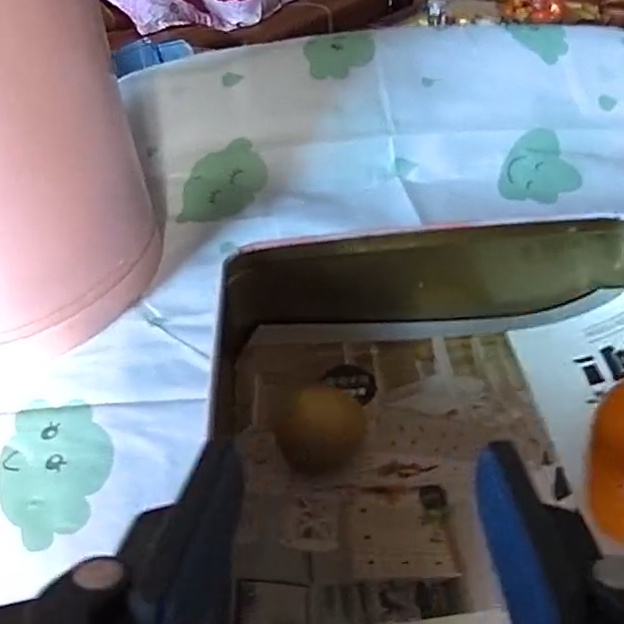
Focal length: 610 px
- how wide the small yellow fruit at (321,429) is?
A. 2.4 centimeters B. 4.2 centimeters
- A
